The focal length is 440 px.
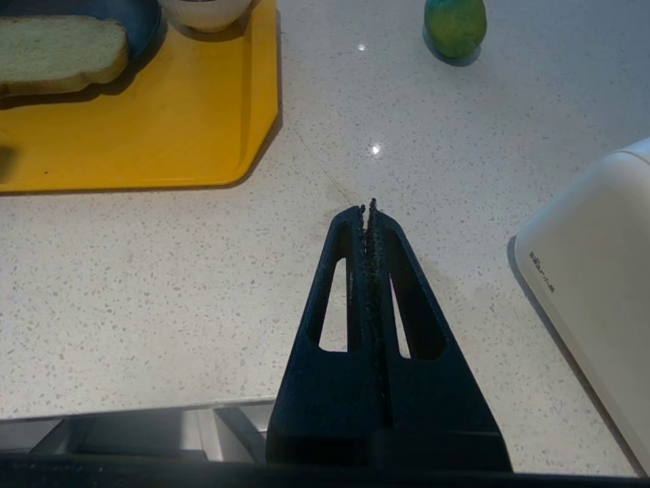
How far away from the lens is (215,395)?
0.337 m

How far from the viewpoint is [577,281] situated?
308mm

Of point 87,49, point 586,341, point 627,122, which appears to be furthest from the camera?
point 627,122

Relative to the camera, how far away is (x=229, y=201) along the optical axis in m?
0.404

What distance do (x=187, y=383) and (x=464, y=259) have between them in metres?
0.259

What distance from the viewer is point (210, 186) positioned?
40.8 centimetres

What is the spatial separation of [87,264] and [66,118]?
16.3 centimetres

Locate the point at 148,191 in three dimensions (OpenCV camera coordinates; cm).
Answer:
(-16.3, -4.9, 40.3)

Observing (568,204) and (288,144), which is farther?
(288,144)

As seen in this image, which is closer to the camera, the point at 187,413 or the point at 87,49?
the point at 187,413

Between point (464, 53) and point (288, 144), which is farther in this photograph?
point (464, 53)

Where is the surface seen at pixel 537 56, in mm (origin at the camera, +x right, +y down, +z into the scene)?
(250, -220, 512)

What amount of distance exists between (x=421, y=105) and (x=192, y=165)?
247 millimetres

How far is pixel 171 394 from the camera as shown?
0.336 meters

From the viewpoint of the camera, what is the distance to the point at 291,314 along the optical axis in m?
0.368

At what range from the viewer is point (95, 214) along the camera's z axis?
389mm

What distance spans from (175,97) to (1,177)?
17.7cm

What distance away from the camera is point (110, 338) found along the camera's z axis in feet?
1.143

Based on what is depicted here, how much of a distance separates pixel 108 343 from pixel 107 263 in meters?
0.068

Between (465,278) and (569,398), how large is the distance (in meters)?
0.125

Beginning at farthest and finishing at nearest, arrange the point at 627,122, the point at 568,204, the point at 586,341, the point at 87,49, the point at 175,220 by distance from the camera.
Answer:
the point at 627,122 > the point at 87,49 > the point at 175,220 > the point at 586,341 > the point at 568,204

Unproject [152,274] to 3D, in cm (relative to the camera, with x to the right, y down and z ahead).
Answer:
(-14.7, 2.6, 37.1)

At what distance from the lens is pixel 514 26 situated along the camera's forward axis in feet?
1.741
